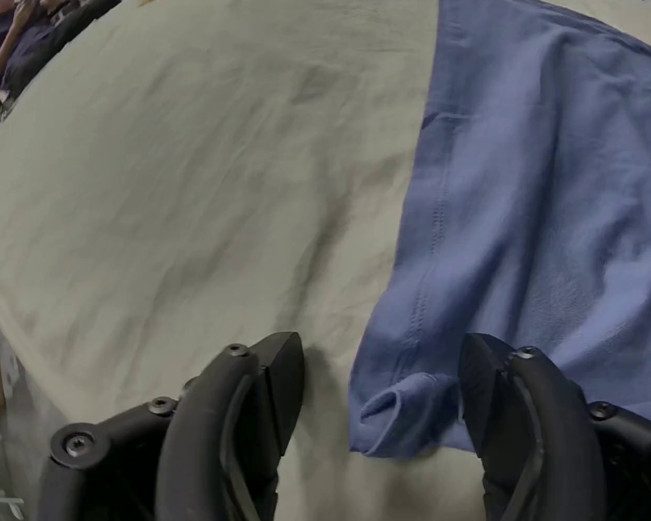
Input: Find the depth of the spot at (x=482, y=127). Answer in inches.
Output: It's about 6.0 in away.
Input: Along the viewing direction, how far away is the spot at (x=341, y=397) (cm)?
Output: Approximately 12.4 cm.
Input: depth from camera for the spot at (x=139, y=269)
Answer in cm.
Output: The spot at (x=139, y=269) sits about 15.4 cm away.
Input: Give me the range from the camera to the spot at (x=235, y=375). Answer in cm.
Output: Around 8.6 cm.
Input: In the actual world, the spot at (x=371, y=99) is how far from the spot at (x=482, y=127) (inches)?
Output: Looks like 3.0 in.
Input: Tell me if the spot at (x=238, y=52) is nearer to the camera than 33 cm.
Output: yes
